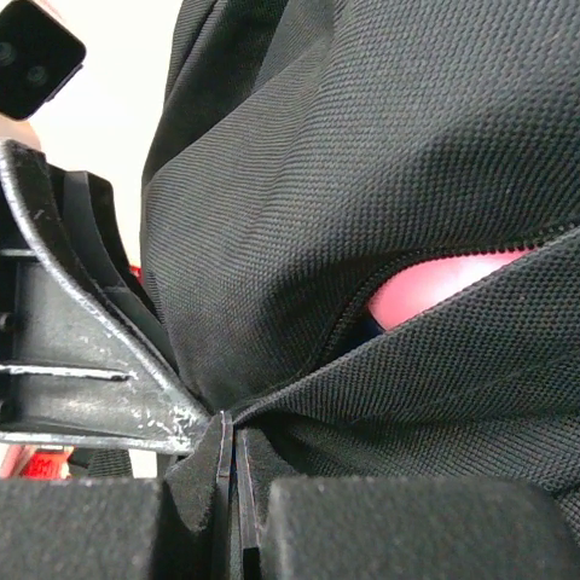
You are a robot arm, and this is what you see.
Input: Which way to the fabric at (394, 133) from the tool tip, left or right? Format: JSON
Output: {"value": "right"}
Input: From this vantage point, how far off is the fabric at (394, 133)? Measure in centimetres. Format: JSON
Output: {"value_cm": 8.4}
